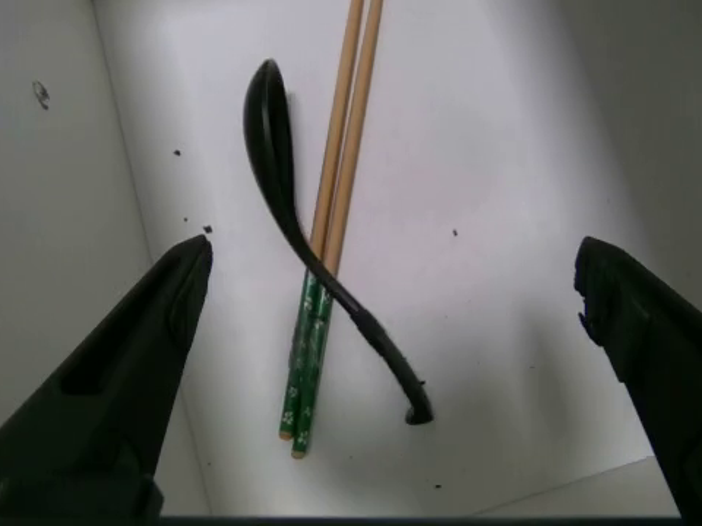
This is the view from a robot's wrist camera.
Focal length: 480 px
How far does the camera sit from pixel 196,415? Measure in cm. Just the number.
21.9
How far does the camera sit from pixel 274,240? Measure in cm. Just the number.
22.8
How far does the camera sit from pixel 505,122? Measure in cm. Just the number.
21.9
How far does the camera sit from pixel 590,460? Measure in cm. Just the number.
20.7
